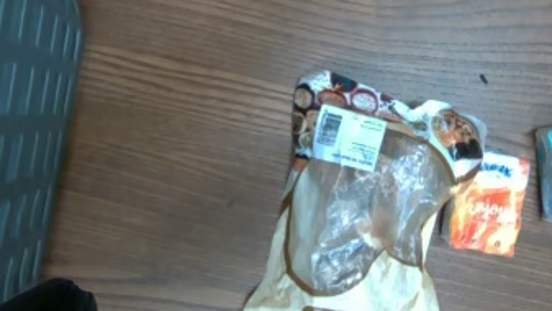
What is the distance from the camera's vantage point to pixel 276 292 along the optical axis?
1.322 ft

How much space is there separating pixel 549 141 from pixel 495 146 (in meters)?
0.040

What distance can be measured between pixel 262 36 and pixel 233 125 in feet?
0.230

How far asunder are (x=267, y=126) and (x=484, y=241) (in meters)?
0.181

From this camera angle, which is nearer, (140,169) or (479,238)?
(479,238)

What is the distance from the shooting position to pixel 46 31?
32.5 cm

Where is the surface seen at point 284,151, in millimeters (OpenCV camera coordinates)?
(7, -3, 406)

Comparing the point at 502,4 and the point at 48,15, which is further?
the point at 502,4

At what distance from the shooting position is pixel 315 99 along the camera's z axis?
395mm

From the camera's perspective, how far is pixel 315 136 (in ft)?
1.262

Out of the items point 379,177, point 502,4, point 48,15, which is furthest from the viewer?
point 502,4

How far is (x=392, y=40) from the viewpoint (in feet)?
1.308

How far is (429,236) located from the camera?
40.4cm

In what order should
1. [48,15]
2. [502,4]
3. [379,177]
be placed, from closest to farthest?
[48,15] → [379,177] → [502,4]

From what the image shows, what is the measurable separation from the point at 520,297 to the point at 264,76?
0.868 ft

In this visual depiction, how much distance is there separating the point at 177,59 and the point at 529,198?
0.293 meters

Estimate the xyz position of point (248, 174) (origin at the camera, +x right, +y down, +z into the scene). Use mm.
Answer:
(-20, 14, 408)

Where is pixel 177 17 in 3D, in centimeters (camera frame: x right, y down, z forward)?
(-7.2, -10.4, 40.4)

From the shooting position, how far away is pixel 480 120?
39.9cm

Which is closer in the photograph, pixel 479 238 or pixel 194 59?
pixel 479 238

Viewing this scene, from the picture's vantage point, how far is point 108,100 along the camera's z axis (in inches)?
16.10

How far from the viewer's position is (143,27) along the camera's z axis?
405mm

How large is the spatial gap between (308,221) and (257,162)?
6.1 centimetres
